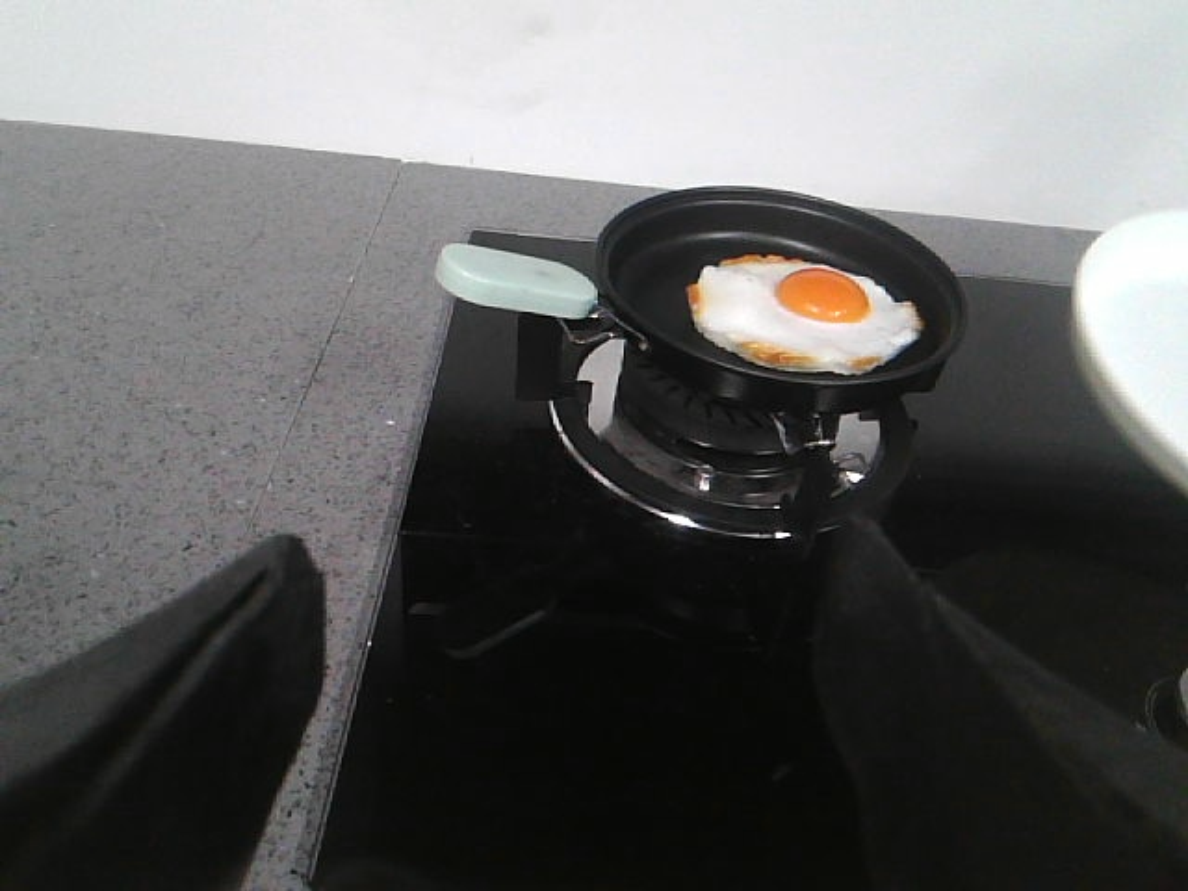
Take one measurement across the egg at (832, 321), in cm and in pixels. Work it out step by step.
Actual size ~ 10.2 cm
Endpoints: (689, 297), (918, 336)
Apparent size = sqrt((918 - 689)**2 + (336 - 297)**2) = 232 px
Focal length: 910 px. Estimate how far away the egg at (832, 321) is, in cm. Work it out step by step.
Depth = focal length * actual size / apparent size = 910 * 10.2 / 232 = 40.0 cm
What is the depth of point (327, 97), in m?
0.638
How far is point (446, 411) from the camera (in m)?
0.445
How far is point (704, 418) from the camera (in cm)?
40.7
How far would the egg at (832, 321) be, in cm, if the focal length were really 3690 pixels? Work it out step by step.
Depth = focal length * actual size / apparent size = 3690 * 10.2 / 232 = 162.2 cm
